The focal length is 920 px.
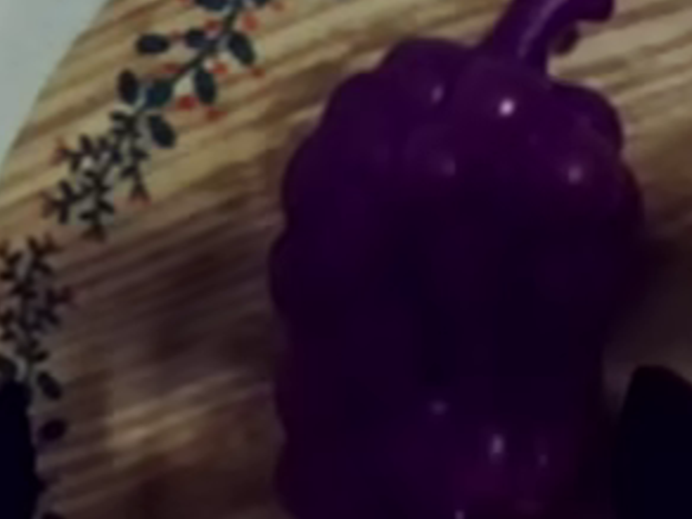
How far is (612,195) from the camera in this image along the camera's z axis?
0.147 meters

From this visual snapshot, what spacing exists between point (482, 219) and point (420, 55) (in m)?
0.033

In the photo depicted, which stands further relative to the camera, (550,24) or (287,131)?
(287,131)

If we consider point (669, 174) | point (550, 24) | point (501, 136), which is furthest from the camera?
point (669, 174)

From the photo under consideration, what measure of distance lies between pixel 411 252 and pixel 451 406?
2.7cm

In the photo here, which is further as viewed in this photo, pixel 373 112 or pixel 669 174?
pixel 669 174

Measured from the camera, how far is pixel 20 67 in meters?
0.219

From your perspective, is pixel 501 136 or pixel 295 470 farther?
pixel 295 470

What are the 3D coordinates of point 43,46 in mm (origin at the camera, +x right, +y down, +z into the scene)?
(-76, -53, 218)

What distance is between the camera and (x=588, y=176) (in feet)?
0.475

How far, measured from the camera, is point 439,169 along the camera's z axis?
0.149m

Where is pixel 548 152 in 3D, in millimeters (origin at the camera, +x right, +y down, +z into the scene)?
(33, -17, 145)

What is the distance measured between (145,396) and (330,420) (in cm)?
6.5

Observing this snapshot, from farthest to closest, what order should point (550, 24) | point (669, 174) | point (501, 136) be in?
1. point (669, 174)
2. point (550, 24)
3. point (501, 136)

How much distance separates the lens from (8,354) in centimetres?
21.2

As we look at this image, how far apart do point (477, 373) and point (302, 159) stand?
5.0cm

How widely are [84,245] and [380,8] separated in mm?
87

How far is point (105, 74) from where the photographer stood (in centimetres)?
20.3

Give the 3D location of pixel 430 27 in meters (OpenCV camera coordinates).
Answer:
(0.018, -0.050, 0.195)

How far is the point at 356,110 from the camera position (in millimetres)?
161

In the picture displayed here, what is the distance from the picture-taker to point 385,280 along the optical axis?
0.154 m

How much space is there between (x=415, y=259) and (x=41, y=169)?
0.102 metres

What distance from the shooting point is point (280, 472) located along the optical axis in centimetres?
17.5
